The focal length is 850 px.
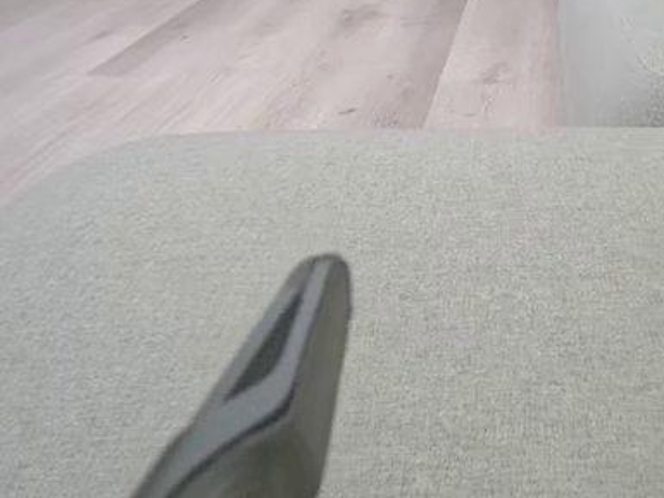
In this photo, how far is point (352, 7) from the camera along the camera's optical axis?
7.257 feet

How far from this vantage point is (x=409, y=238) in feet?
1.270

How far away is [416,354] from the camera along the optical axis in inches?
12.29

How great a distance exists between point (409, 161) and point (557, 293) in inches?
6.38

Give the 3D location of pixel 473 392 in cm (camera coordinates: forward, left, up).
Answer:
(29.1, -4.9, -5.0)

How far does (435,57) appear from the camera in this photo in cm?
181.5

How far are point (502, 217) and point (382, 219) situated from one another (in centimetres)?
5.8

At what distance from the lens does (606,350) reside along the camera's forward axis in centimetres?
29.7

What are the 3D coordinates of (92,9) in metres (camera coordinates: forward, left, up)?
(2.329, 0.612, 0.630)

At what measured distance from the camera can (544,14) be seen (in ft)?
6.815

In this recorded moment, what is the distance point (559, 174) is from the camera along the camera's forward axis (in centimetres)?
43.2

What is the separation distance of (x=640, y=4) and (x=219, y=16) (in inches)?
60.16

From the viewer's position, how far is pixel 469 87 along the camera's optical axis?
64.78 inches

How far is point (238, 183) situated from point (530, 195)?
0.520 feet

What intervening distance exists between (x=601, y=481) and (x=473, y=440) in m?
0.043

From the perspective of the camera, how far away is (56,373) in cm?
34.3

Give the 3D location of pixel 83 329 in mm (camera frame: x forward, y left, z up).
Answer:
(365, 96, -32)
